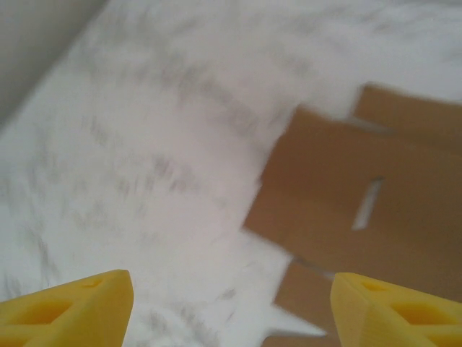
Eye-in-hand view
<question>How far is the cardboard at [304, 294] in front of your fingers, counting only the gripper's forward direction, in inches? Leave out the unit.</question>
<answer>5.0</answer>
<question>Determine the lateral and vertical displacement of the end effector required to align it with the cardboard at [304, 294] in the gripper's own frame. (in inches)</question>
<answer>right 2.6, down 5.6</answer>
